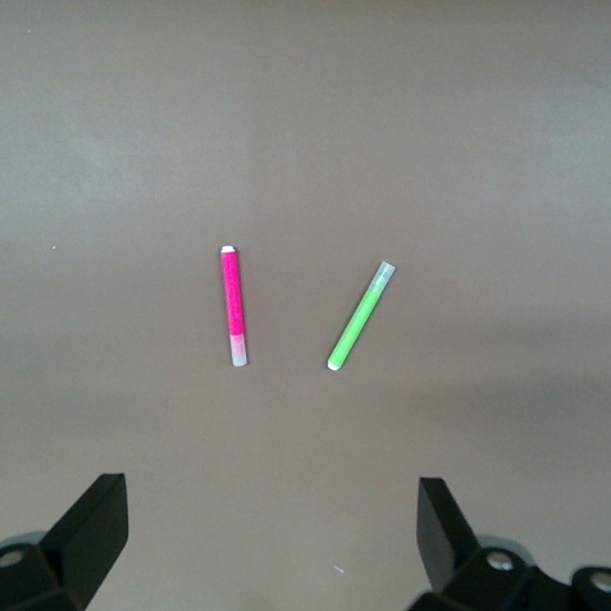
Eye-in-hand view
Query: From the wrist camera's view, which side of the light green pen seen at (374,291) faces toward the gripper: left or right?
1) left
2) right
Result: 1
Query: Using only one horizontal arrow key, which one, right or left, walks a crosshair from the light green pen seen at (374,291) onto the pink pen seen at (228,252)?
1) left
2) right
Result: 1
